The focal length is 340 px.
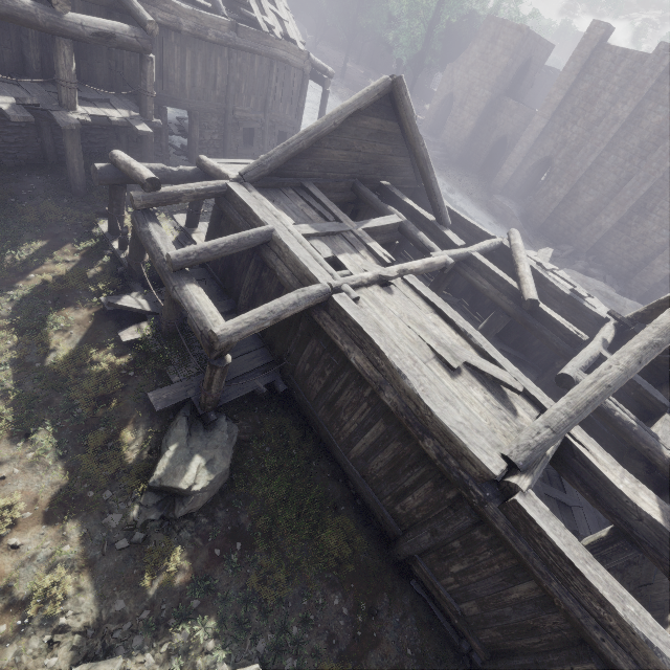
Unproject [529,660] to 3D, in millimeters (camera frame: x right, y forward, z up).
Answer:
(3177, 5480, -5318)

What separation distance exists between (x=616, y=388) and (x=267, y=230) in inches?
297

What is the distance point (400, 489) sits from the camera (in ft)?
22.4

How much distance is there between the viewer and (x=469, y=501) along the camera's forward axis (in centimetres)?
562

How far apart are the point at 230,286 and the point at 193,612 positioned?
762 cm

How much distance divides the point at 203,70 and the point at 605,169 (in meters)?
28.4

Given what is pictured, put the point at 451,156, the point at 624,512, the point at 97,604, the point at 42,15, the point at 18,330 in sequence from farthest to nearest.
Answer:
the point at 451,156, the point at 42,15, the point at 18,330, the point at 624,512, the point at 97,604

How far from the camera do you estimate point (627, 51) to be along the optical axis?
75.7ft

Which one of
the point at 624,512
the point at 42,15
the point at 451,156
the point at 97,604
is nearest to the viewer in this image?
the point at 97,604

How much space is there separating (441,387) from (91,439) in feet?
23.5

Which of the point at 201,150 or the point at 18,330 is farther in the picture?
the point at 201,150

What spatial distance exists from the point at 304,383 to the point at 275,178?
20.0 feet

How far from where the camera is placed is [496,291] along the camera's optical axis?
35.5 feet

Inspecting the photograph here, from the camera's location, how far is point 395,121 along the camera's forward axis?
11133 millimetres

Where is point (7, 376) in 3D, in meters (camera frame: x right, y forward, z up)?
(-6.92, 7.09, -0.87)

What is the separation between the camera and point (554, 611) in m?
5.03

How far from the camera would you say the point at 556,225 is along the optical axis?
28.7 m

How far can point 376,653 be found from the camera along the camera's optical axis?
615 centimetres

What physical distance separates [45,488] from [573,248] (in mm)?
34501

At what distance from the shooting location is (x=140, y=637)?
5.31 metres

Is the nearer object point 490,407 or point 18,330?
point 490,407

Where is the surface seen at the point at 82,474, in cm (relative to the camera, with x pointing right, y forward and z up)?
(-484, 642, -268)

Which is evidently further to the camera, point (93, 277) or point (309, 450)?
point (93, 277)
